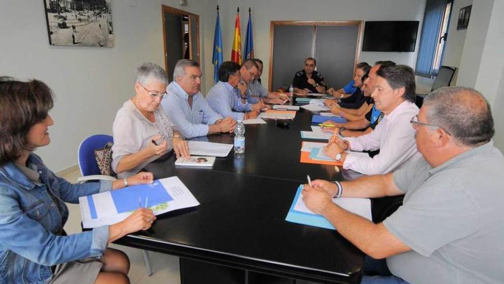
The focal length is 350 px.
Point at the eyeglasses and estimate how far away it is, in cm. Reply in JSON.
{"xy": [424, 124], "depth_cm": 113.0}
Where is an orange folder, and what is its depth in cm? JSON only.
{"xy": [317, 162], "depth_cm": 176.5}
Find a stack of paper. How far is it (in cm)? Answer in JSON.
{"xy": [134, 201], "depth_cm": 130.1}
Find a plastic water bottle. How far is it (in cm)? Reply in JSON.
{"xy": [239, 137], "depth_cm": 187.8}
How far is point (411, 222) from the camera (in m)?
1.03
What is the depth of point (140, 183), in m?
1.44
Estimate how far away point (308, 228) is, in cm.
117.2
